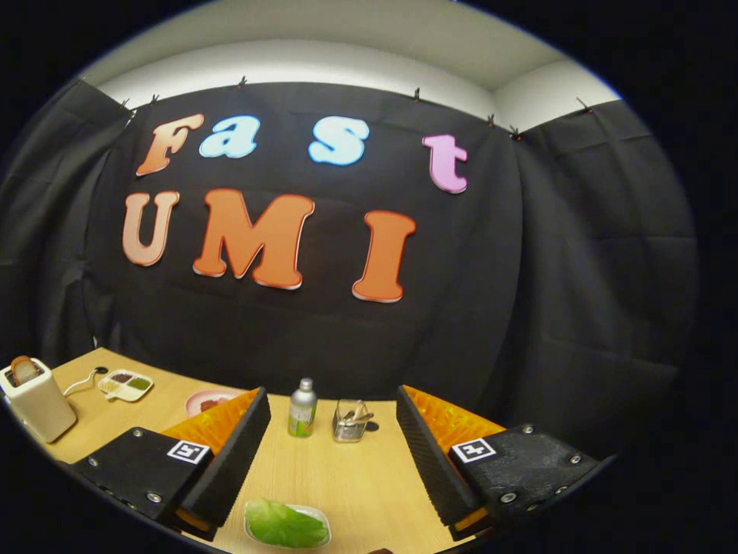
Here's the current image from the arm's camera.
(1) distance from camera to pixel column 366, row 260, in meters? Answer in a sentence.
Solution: The z-distance from the camera to pixel column 366, row 260 is 0.73 meters.
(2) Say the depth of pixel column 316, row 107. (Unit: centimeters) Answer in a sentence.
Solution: Looking through the camera, pixel column 316, row 107 is about 71 centimeters away.
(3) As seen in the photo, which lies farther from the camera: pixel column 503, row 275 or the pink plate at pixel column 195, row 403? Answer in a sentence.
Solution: Comparing the pink plate at pixel column 195, row 403 and pixel column 503, row 275, the more distant object is pixel column 503, row 275.
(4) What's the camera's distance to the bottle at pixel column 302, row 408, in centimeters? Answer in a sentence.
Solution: In this image, the depth of the bottle at pixel column 302, row 408 is roughly 42 centimeters.
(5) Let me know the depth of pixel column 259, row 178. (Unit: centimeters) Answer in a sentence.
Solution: Along the camera's viewing axis, pixel column 259, row 178 is 68 centimeters out.
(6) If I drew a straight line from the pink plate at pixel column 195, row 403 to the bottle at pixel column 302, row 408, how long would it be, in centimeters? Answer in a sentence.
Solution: Going straight from the pink plate at pixel column 195, row 403 to the bottle at pixel column 302, row 408 covers 29 centimeters.
